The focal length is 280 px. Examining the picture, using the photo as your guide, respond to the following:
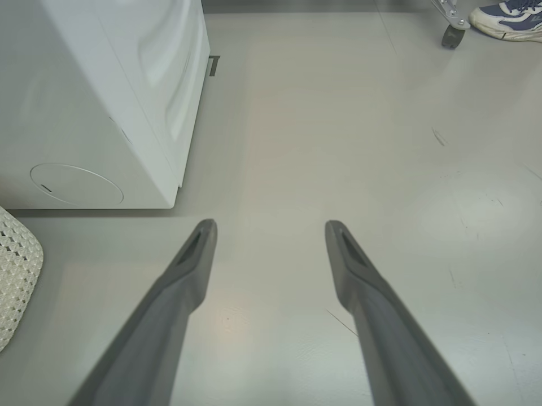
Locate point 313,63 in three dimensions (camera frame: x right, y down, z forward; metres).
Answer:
(0.094, -0.312, 0.620)

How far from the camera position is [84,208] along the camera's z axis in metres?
0.380

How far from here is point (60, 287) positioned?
362 mm

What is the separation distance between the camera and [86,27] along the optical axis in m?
0.195

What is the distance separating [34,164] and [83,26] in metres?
0.181

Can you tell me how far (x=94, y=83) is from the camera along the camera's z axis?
211 millimetres

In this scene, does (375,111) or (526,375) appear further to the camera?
(375,111)

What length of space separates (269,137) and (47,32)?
14.40 inches

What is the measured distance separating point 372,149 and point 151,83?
1.201 ft

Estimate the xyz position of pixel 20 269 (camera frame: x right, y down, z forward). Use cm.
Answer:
(-30.5, 8.2, 31.9)

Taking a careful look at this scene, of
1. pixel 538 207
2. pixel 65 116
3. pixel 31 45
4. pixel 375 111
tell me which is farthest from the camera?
pixel 375 111

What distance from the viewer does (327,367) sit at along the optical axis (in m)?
0.323

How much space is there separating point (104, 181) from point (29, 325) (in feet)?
0.707

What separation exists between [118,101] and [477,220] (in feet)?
1.627

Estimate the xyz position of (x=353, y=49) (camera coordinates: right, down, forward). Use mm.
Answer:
(192, -360, 650)

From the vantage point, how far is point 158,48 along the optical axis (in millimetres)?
327

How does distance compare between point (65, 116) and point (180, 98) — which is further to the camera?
point (180, 98)

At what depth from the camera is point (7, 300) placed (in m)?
0.301

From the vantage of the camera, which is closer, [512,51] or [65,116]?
[65,116]

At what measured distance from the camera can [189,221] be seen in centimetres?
41.6

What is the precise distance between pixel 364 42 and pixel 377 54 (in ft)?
0.182

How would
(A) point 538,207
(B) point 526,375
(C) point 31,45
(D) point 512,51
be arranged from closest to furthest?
(C) point 31,45, (B) point 526,375, (A) point 538,207, (D) point 512,51

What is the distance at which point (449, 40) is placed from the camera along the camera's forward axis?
25.37 inches
